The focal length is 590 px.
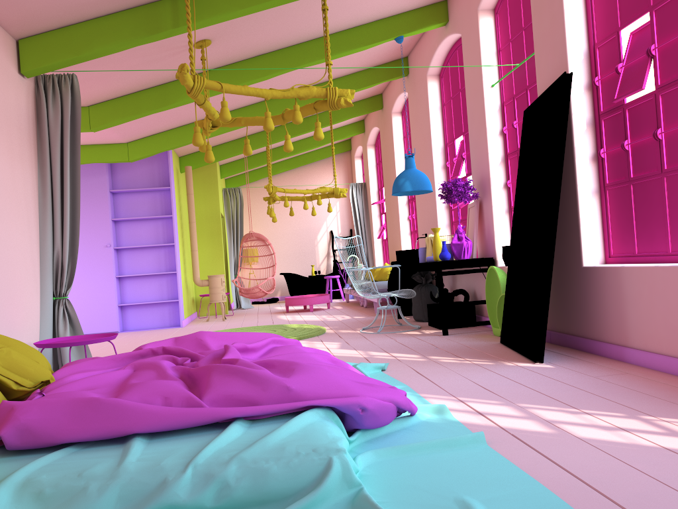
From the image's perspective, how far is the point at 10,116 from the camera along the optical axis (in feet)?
15.4

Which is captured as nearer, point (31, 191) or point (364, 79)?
point (31, 191)

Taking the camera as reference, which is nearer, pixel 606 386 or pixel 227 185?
pixel 606 386

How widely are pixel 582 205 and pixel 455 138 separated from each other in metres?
3.61

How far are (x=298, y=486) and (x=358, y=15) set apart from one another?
6.16m

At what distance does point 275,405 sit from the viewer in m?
2.50

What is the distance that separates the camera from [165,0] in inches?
199

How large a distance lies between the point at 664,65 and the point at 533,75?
75.7 inches

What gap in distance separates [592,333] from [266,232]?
11.4 meters

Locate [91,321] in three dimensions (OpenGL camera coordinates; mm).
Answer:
(-4033, -983, -9551)

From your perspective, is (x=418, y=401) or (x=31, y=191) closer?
(x=418, y=401)

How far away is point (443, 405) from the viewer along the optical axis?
3.29 metres

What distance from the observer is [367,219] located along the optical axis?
13.8 meters

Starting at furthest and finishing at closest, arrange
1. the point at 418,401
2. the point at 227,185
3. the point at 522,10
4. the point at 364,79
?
1. the point at 227,185
2. the point at 364,79
3. the point at 522,10
4. the point at 418,401

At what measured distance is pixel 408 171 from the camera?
7.36 meters

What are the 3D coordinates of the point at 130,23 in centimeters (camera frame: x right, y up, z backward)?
(-178, 203, -502)

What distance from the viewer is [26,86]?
199 inches

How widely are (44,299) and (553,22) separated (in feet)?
16.2

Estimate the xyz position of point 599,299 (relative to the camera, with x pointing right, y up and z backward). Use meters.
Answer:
(2.04, -0.30, -4.60)

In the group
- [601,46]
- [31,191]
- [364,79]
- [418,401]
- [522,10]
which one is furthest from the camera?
[364,79]

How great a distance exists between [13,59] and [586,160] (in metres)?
4.78

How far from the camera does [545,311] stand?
448 centimetres

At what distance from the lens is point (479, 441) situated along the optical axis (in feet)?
8.81
